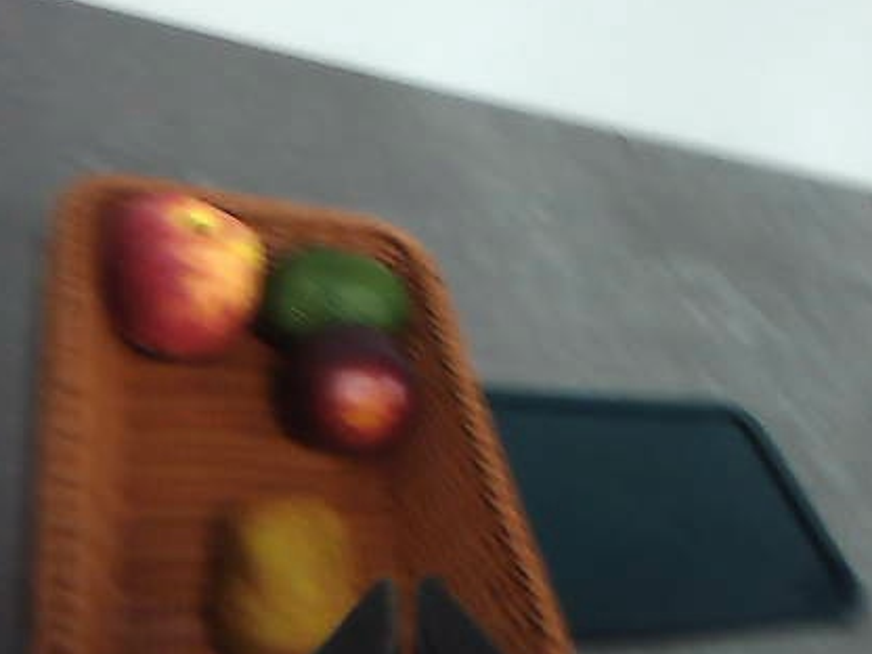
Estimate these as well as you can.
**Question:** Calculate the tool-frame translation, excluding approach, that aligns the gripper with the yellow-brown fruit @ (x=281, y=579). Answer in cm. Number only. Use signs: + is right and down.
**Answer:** (-4.8, 12.5)

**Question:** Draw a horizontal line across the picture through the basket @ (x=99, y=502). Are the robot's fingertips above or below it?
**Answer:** below

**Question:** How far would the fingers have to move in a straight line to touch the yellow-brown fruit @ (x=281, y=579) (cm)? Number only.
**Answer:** 24.3

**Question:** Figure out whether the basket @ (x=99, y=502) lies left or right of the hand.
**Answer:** left

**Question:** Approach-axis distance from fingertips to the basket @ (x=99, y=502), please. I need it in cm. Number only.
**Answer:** 22.8

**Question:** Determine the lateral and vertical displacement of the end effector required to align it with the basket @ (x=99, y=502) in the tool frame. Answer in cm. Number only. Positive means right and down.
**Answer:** (-12.2, 10.5)

